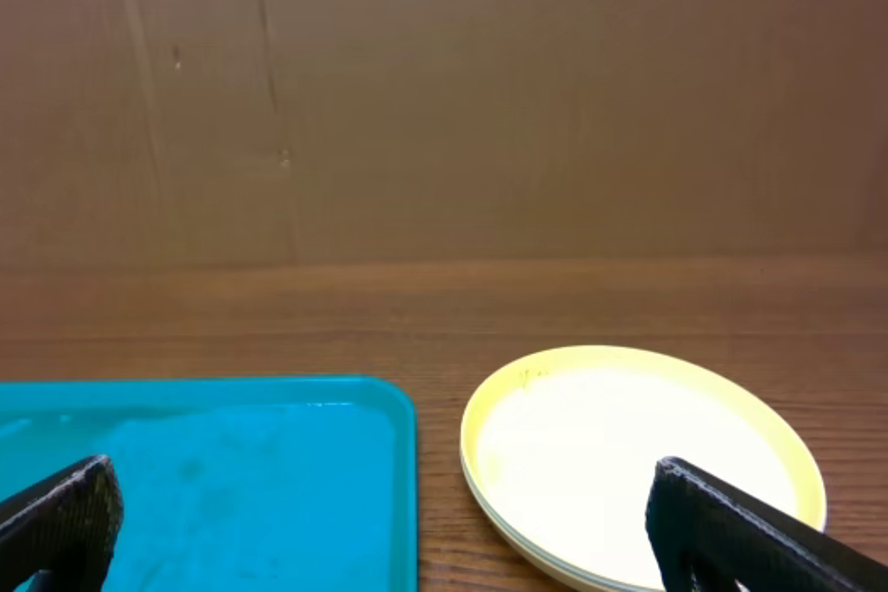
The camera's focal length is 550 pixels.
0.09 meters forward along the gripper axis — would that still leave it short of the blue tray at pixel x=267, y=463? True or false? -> True.
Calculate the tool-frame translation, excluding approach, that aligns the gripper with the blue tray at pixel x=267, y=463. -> You'd move 0.073 meters to the left and 0.178 meters down.
